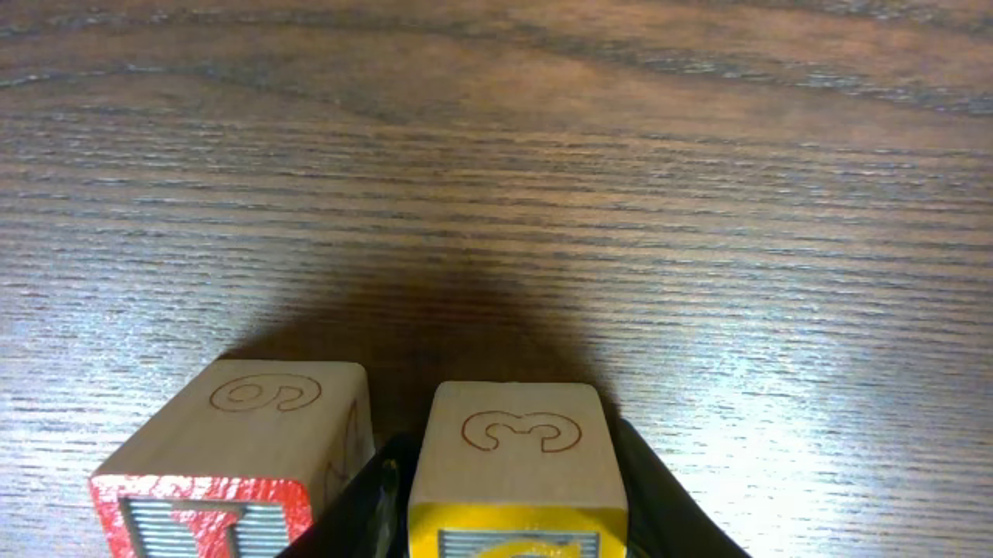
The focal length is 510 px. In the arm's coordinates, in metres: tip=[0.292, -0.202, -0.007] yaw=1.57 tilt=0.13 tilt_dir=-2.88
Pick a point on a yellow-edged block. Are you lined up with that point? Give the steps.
Yellow-edged block: at (505, 442)
Spot straight below the gripper: (492, 443)
Offset right in the picture: about 0.003 m
Offset up in the picture: about 0.013 m
Picture right, in the arm's axes = (cos(yaw), sin(yaw)) = (cos(1.57), sin(1.57)) = (0.001, 1.000)
Picture up, in the arm's axes = (-sin(yaw), cos(yaw)) = (-1.000, 0.001)
Move = offset right * picture right + offset up * picture up = 0.003 * (0.001, 1.000) + 0.013 * (-1.000, 0.001) = (-0.013, 0.003) m
Goal = tip + move = (0.292, -0.202) + (-0.013, 0.003) = (0.279, -0.199) m
Distance to move = sqrt((-0.013)^2 + 0.003^2) = 0.013 m
Lined up (within 0.02 m)? 0.013 < 0.02, so yes
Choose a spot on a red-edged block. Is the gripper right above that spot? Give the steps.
Red-edged block: at (256, 417)
Spot straight below the gripper: (492, 443)
Offset right in the picture: about -0.035 m
Offset up in the picture: about 0.017 m
Picture right, in the arm's axes = (cos(yaw), sin(yaw)) = (cos(1.57), sin(1.57)) = (0.001, 1.000)
Picture up, in the arm's axes = (-sin(yaw), cos(yaw)) = (-1.000, 0.001)
Move = offset right * picture right + offset up * picture up = -0.035 * (0.001, 1.000) + 0.017 * (-1.000, 0.001) = (-0.017, -0.035) m
Goal = tip + move = (0.292, -0.202) + (-0.017, -0.035) = (0.275, -0.237) m
Distance to move = sqrt((-0.017)^2 + (-0.035)^2) = 0.039 m
Lined up (within 0.02 m)? 0.039 >= 0.02, so no
